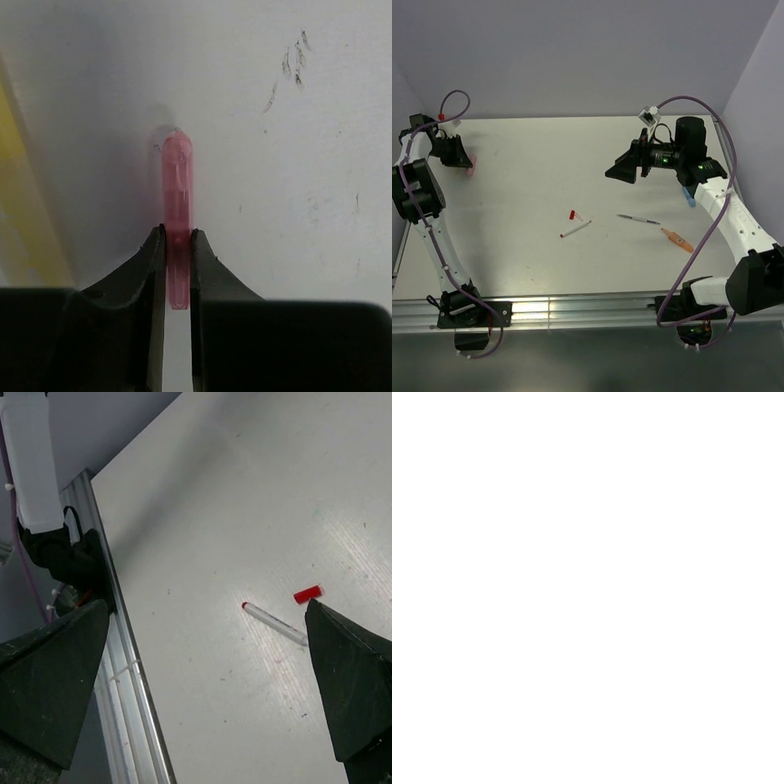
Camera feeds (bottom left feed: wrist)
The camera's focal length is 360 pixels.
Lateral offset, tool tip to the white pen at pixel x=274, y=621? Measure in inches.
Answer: From here, 2.9 inches to the right.
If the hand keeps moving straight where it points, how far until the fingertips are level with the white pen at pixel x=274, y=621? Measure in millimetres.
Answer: 142 millimetres forward.
